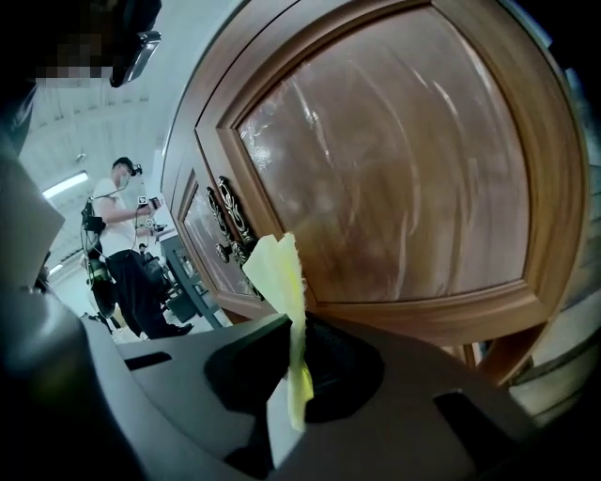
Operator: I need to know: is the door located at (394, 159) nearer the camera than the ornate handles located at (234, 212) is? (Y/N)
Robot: Y
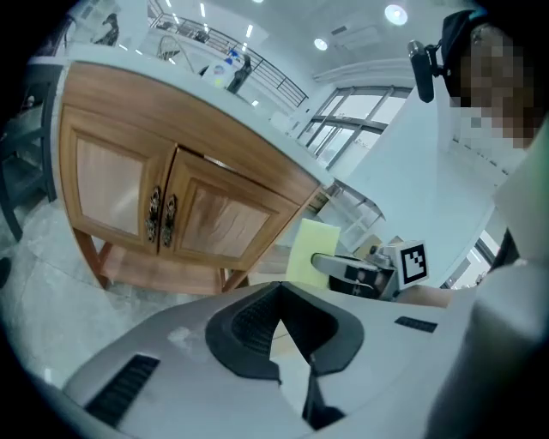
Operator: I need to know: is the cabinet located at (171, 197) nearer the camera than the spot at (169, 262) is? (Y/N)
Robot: Y
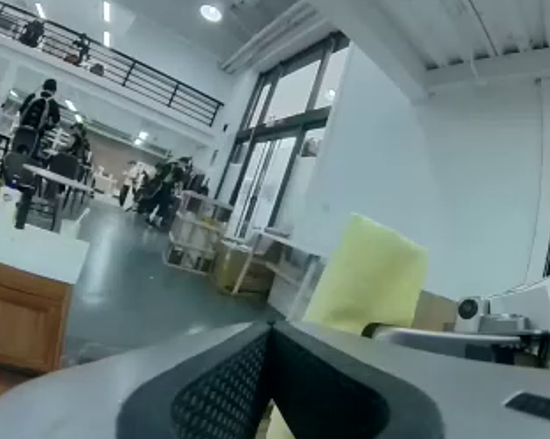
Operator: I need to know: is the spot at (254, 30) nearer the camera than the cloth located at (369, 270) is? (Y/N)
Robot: N
